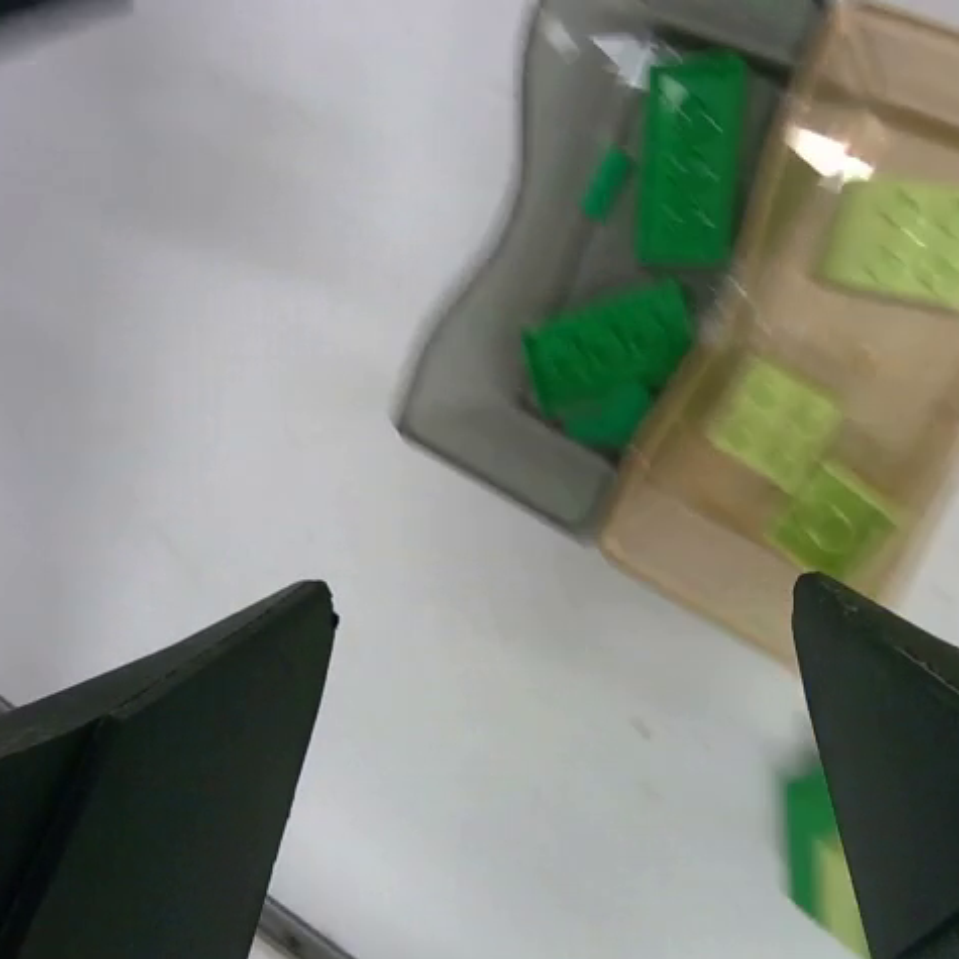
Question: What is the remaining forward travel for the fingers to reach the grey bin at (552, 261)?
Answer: approximately 175 mm

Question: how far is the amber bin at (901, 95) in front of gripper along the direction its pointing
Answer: approximately 165 mm

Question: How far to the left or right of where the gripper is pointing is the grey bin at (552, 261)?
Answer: 8 mm to the left

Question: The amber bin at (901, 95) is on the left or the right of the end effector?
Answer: right

